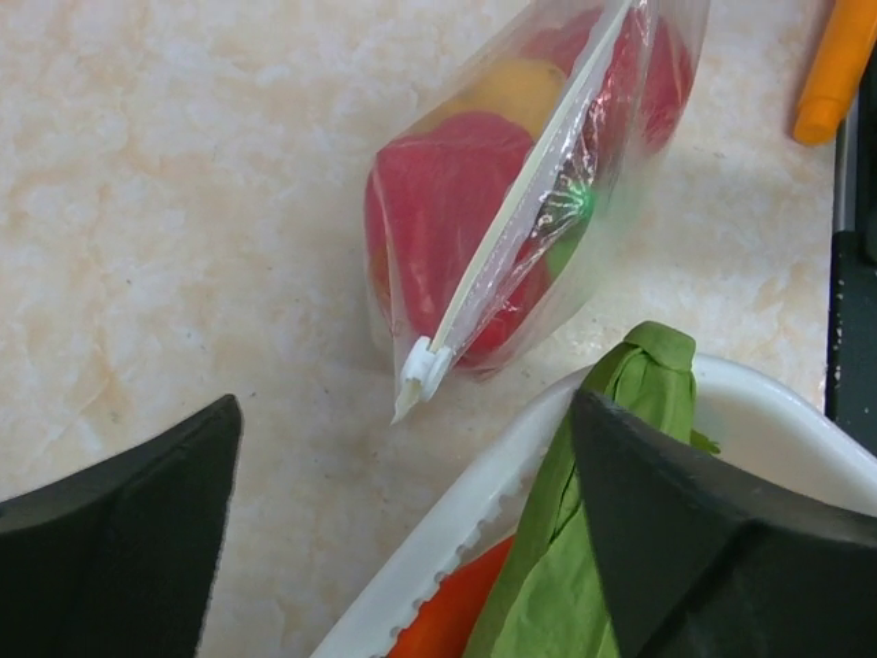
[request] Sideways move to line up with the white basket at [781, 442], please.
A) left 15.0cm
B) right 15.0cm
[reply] B
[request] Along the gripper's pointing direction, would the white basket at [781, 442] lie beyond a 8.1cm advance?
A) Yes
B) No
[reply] B
